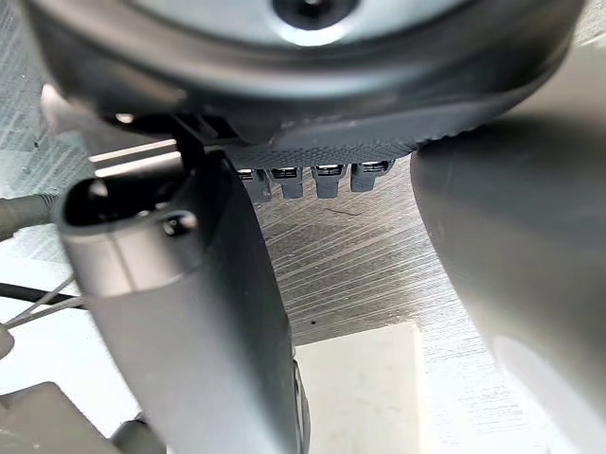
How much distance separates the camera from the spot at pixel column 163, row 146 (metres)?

0.05 m

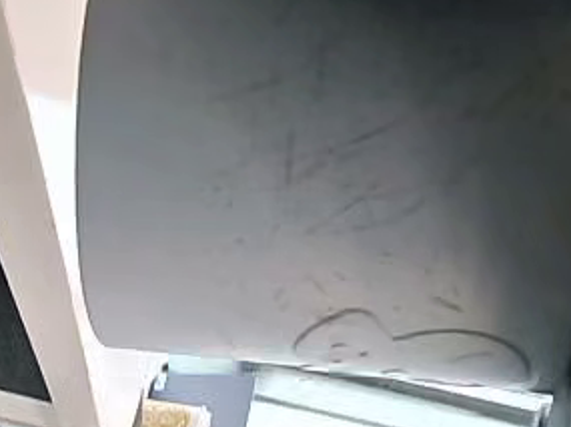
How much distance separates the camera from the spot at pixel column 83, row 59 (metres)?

0.06 m

